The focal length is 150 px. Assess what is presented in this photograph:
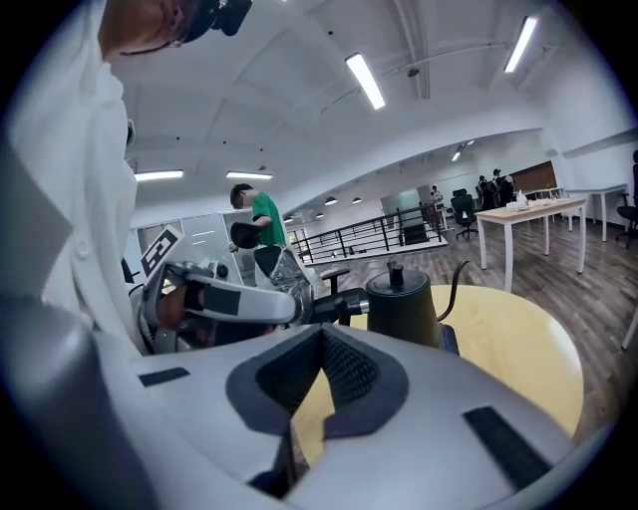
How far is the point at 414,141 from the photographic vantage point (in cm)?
273.6

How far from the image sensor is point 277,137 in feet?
11.106

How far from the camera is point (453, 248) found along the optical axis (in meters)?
2.628

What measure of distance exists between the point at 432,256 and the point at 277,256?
3054 mm

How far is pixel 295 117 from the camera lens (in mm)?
2806

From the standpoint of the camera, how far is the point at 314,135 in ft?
12.274

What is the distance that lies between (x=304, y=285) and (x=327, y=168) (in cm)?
409.0

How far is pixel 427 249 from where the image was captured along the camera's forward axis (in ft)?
10.444

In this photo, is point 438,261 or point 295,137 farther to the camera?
point 295,137

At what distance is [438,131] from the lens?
7.690ft

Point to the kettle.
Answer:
(401,304)

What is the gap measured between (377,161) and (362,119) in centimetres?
124.1

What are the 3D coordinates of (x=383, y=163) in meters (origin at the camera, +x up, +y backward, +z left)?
(2.240, -3.314, -1.592)

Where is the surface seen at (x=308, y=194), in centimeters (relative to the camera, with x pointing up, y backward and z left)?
(190.9, -477.0, 38.7)

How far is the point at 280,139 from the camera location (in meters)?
3.486

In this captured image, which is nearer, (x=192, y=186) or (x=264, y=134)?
(x=264, y=134)

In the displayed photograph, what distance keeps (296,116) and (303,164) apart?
171.2 centimetres

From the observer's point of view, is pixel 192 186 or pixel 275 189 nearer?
pixel 192 186
